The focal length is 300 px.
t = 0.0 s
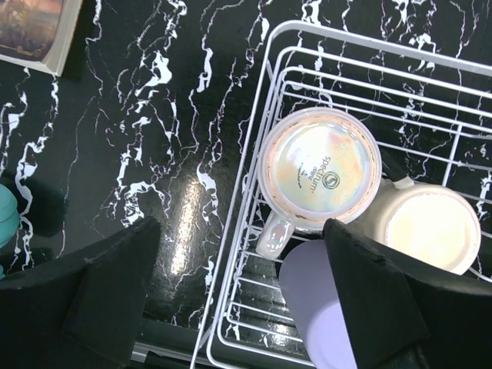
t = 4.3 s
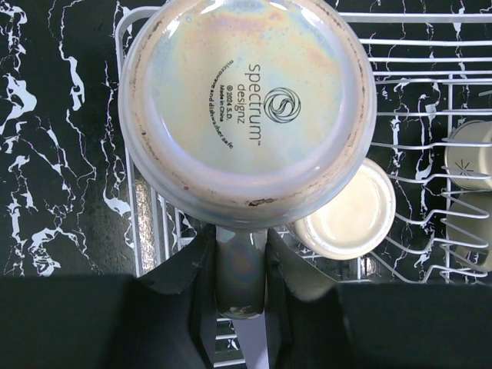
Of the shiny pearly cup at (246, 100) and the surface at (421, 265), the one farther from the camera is the surface at (421, 265).
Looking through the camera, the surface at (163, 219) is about 31.6 centimeters away.
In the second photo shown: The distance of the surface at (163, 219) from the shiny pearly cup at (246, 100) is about 24.5 centimeters.
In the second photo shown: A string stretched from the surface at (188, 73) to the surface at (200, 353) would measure 8.1 centimeters.
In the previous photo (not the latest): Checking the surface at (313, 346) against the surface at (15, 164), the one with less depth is the surface at (313, 346).
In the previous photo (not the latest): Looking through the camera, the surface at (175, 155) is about 35.0 centimeters away.
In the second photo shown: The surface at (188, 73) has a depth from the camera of 9.2 centimeters.
